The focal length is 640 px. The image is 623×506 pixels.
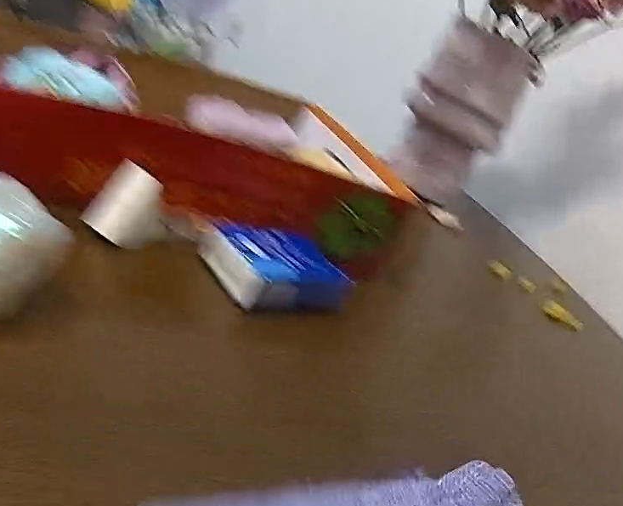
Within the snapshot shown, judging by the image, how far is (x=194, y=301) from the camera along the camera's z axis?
33.7cm

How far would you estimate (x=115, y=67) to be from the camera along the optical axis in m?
0.438

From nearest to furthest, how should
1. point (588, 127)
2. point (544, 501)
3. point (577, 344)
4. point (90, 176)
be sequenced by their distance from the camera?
1. point (544, 501)
2. point (90, 176)
3. point (577, 344)
4. point (588, 127)

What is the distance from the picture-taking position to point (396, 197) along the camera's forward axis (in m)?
0.446

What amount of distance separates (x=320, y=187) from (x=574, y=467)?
0.250m

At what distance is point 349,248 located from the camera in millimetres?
456

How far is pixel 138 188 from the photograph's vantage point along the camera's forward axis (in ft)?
1.140

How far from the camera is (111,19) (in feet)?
7.992

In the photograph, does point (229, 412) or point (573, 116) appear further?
point (573, 116)

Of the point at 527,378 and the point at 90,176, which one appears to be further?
the point at 527,378

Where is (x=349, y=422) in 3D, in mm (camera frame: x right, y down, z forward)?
(20, 82, 305)

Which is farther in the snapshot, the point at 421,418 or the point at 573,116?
the point at 573,116

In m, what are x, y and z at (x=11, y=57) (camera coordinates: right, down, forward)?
(-0.251, -0.183, 0.497)

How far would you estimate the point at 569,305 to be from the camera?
729mm

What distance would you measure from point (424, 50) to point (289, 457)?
111.9 cm

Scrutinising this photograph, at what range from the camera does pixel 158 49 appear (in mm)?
2061

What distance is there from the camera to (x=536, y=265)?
815 millimetres

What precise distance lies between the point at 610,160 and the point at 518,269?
0.251m

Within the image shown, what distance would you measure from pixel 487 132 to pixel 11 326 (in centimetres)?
66.1

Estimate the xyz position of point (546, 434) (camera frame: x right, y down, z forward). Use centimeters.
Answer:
(16.5, 11.6, 40.4)

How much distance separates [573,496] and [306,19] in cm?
152.6

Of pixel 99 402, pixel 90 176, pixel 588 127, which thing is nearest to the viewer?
pixel 99 402

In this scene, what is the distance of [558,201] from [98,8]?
7.517 feet
